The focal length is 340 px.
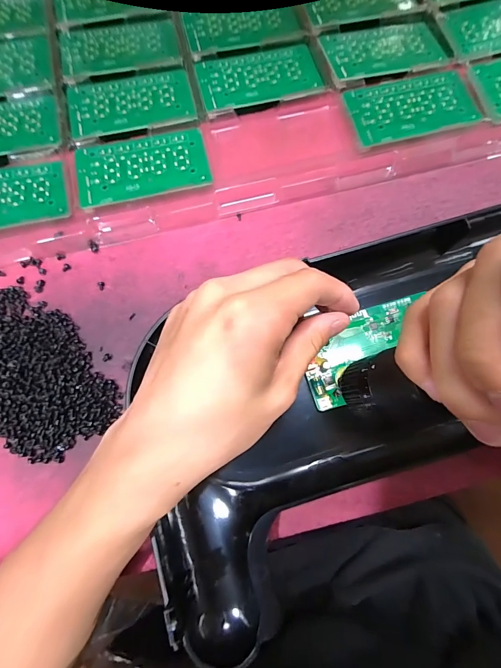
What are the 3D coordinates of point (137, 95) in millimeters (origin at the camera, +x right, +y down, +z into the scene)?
(-99, -209, 299)

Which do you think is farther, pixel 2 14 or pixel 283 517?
pixel 2 14

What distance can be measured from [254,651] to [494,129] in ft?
1.350

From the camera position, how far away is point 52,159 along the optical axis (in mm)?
283

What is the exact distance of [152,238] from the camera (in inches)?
10.70

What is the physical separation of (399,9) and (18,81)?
0.357m

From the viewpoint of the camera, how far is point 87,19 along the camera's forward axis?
0.326 m

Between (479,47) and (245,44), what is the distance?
0.212 m

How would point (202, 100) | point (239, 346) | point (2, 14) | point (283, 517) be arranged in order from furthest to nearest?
point (2, 14) → point (202, 100) → point (283, 517) → point (239, 346)

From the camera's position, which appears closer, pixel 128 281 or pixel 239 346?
pixel 239 346

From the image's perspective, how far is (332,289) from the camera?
0.542 ft

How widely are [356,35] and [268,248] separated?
226 millimetres

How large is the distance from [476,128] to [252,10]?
23.8 cm

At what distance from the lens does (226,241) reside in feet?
0.897

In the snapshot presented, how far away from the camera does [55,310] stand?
259mm

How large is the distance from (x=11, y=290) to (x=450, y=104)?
1.282ft

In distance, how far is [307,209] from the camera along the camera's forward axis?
277mm

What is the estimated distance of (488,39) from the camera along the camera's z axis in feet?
1.013

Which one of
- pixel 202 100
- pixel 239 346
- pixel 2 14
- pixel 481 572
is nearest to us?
pixel 239 346

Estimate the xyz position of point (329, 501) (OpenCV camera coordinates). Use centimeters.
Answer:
(5.3, 11.2, 22.8)

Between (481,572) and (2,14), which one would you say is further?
(481,572)

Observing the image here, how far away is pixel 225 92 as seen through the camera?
29.7 cm

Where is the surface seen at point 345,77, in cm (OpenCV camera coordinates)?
(8.3, -22.3, 29.7)
